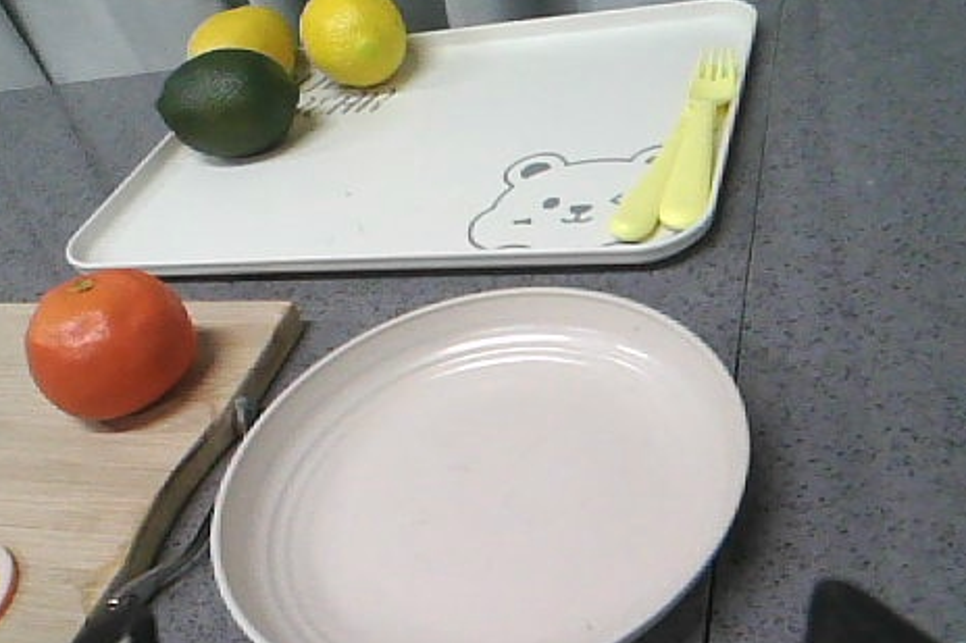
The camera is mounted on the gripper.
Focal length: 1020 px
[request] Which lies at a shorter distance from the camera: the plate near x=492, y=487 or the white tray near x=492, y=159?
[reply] plate
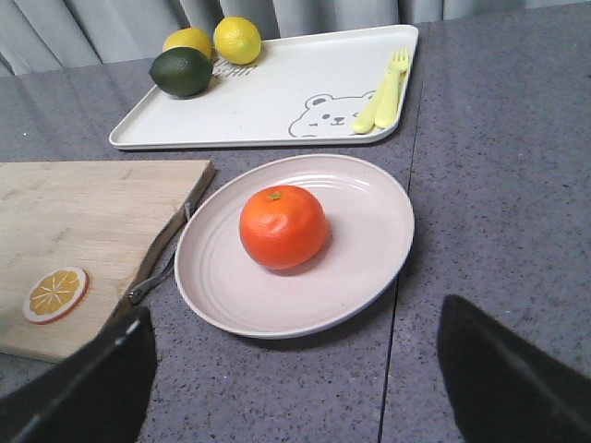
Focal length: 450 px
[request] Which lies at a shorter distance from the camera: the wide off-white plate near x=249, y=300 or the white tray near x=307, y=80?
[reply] wide off-white plate
